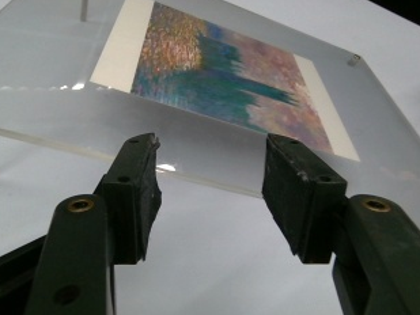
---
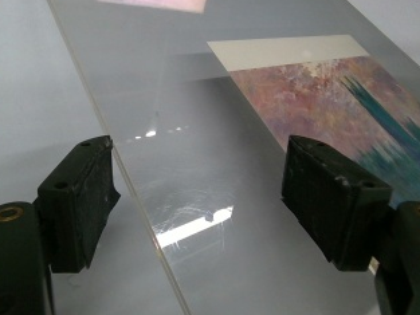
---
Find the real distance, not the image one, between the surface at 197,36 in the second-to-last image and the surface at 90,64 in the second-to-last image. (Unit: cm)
Roughly 9.9 centimetres.
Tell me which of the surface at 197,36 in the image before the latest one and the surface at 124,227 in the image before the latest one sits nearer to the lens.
The surface at 124,227 in the image before the latest one.
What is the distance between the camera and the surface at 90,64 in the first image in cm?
Roughly 16.5 centimetres.
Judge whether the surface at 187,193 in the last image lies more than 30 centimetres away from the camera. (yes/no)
No.
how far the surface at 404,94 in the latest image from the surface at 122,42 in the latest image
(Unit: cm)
Roughly 17.9 centimetres.
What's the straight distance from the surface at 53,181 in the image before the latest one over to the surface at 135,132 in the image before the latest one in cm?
Roughly 7.1 centimetres.
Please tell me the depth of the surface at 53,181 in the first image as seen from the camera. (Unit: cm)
Roughly 17.3 centimetres.
